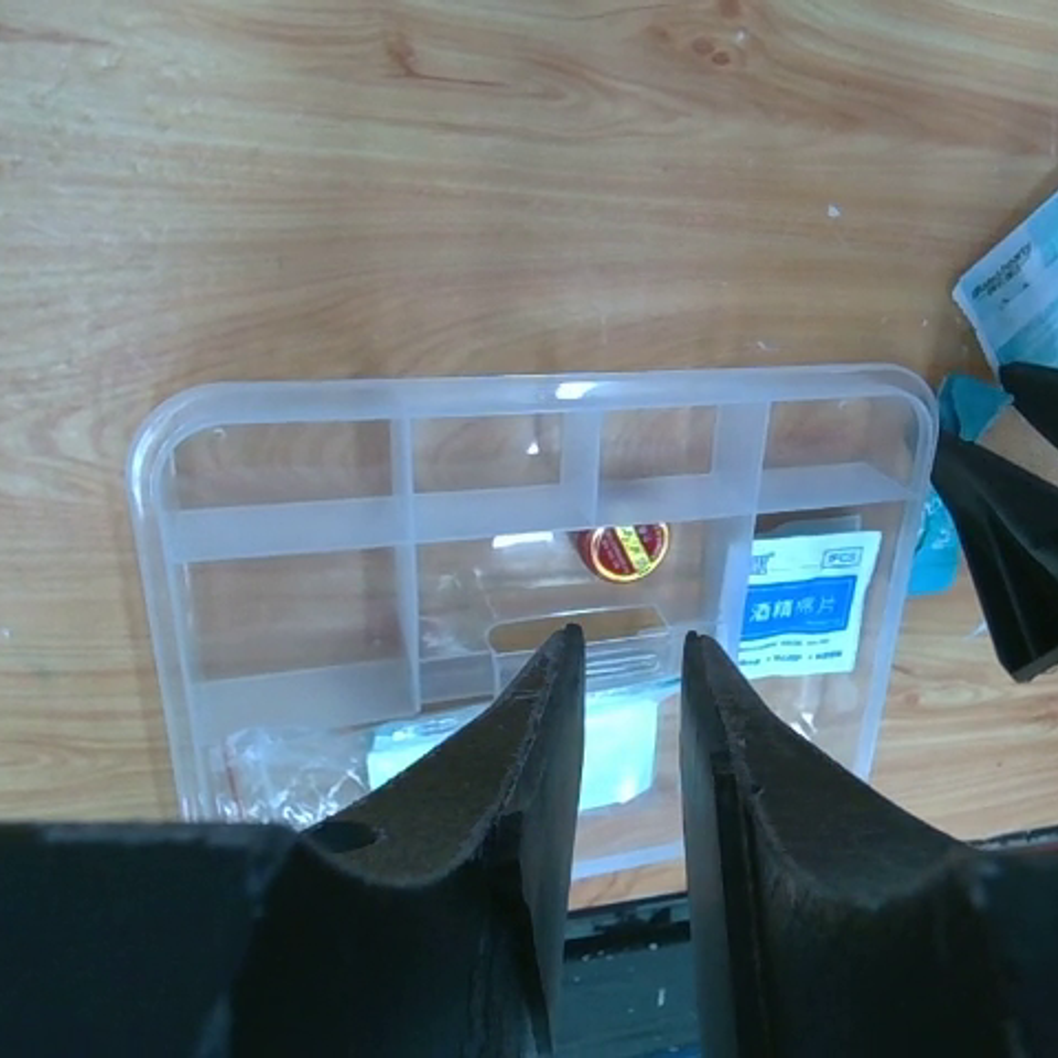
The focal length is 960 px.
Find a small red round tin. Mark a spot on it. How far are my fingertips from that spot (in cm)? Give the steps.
Where the fingertips would meet: at (629, 650), depth ≈ 14.9 cm
Small red round tin: at (620, 549), depth ≈ 26.7 cm
Forward = object depth − fingertip depth = 26.7 − 14.9 = 11.8 cm
Right of the fingertips ≈ -0.4 cm
Down from the fingertips ≈ -1.4 cm
Straight-line distance = √(forward² + right² + down²) = √(11.8² + (-0.4)² + (-1.4)²) = 11.9 cm
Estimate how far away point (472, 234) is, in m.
0.226
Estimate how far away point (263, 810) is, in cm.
25.4
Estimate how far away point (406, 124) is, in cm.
21.1
